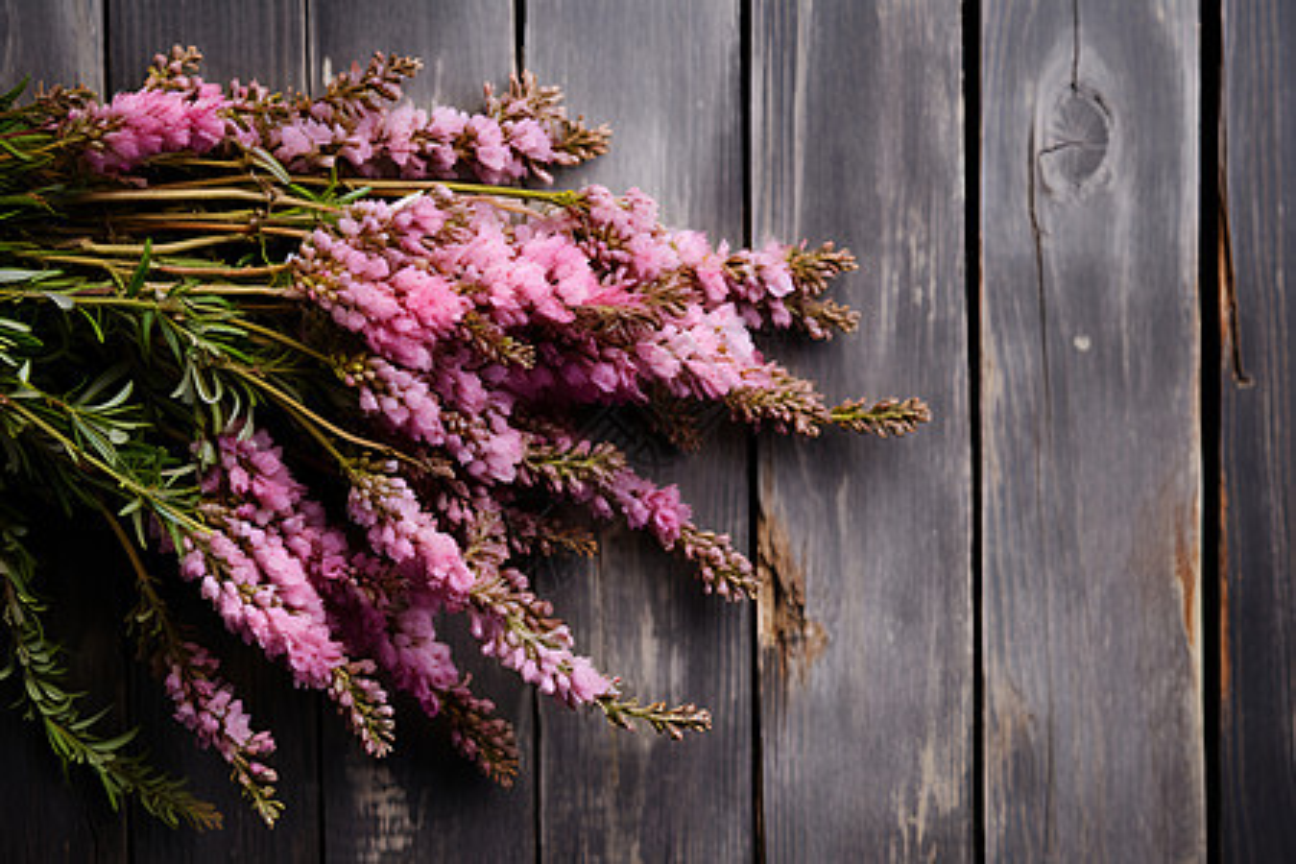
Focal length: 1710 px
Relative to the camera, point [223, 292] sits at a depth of 68cm.
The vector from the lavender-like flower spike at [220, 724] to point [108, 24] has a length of 31cm.
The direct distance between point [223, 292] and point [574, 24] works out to 21cm.
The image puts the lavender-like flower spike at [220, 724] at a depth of 70cm.
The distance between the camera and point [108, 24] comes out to 76cm.
